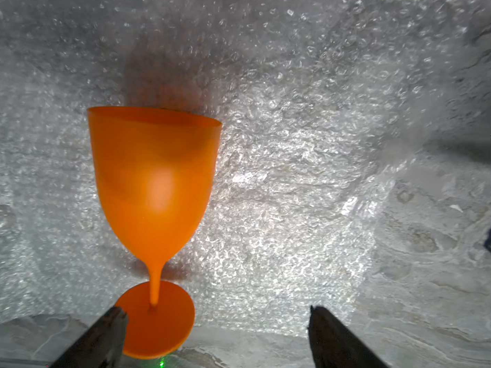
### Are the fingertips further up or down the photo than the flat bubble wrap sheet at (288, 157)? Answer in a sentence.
In the photo, the fingertips appear further down.

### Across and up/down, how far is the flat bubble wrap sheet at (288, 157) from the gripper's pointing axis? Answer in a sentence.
To center the flat bubble wrap sheet at (288, 157) on the tool axis, the gripper moves 59 millimetres to the right and 23 millimetres up.

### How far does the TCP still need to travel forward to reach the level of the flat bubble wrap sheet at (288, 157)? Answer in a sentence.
Along where the gripper points, the separation between its tips and the flat bubble wrap sheet at (288, 157) is 130 millimetres.

